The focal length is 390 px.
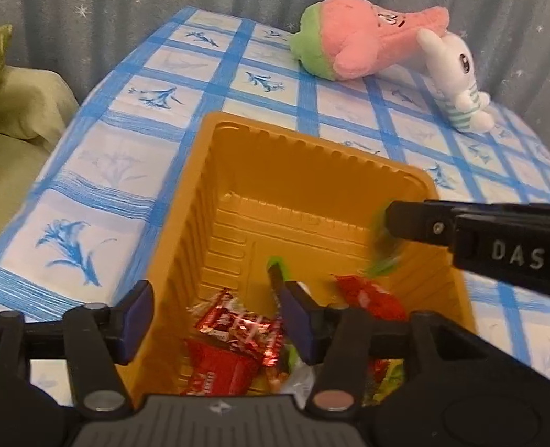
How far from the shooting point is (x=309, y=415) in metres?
0.063

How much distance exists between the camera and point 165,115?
0.398 meters

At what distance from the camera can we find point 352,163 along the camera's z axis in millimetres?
332

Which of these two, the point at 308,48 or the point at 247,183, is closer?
the point at 247,183

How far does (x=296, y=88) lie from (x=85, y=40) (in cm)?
56.1

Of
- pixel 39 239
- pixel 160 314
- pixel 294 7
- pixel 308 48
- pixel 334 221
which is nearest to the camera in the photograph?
pixel 160 314

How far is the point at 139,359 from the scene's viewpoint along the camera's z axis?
164 millimetres

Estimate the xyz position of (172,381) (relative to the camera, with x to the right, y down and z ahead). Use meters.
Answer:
(-0.057, 0.093, 0.209)

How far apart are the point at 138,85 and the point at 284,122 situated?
0.180 metres

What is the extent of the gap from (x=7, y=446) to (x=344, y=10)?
59.3 centimetres

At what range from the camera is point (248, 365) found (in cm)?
22.1

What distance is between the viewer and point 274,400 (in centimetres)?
6.4

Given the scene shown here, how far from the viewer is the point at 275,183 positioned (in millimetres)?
341

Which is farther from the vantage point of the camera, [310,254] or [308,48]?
[308,48]

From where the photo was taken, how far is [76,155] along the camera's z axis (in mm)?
320

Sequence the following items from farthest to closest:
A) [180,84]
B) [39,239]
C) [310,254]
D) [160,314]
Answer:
[180,84], [310,254], [39,239], [160,314]

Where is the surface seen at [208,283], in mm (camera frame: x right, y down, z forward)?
(-48, 44, 281)

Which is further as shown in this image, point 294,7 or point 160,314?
point 294,7

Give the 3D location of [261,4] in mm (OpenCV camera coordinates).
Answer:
(-16, -445, 713)

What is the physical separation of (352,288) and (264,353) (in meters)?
0.093

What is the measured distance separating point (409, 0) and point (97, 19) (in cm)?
66.6

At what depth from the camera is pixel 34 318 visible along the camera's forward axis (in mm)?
216

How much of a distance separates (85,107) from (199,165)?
203 millimetres
